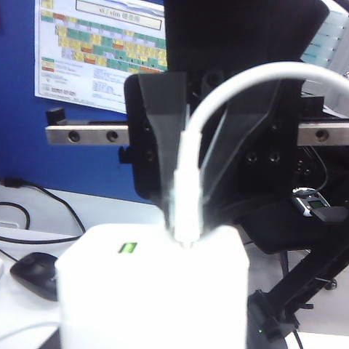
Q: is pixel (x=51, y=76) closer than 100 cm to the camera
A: yep
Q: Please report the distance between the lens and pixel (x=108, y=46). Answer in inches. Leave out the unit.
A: 24.5
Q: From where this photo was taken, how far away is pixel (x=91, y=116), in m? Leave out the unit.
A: 0.699
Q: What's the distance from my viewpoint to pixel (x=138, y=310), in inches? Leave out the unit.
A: 2.9
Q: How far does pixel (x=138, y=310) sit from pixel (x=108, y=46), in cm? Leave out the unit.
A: 62.1
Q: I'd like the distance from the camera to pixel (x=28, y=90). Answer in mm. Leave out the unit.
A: 672
